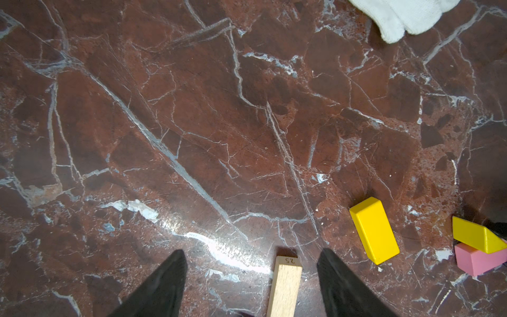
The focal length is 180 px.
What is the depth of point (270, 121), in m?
0.180
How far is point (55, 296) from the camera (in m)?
0.179
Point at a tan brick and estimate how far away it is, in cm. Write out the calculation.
Pixel: (285, 288)
Edges: (271, 285), (298, 289)
Size in the image = √((298 - 271)² + (289 - 285)²) = 27 px
True size ≈ 2.7 cm
Depth = focal length · true size / size in the image = 180 · 2.7 / 27 = 18.0 cm
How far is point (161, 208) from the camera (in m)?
0.180
